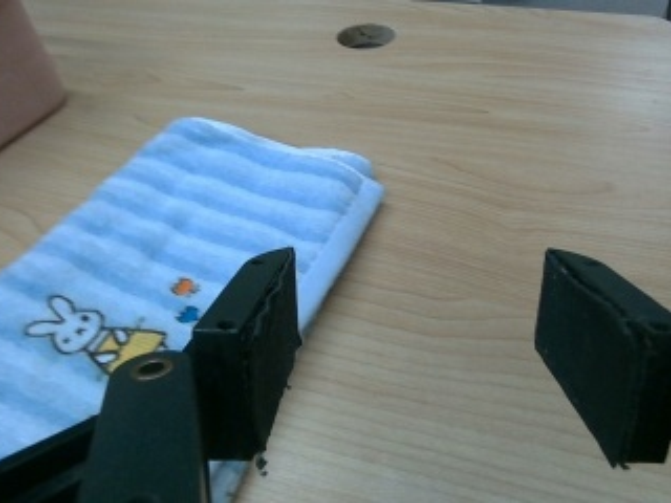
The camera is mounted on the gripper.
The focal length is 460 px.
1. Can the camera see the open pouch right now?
No
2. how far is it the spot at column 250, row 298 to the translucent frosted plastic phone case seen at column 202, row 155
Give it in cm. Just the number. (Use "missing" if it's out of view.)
missing
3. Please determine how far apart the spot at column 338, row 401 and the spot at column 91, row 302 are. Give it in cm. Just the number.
10.7
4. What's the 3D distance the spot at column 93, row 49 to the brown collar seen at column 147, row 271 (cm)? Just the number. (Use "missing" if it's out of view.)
missing
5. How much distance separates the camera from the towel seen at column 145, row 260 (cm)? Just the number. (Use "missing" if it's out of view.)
20.5
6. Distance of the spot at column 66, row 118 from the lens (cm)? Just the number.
33.3
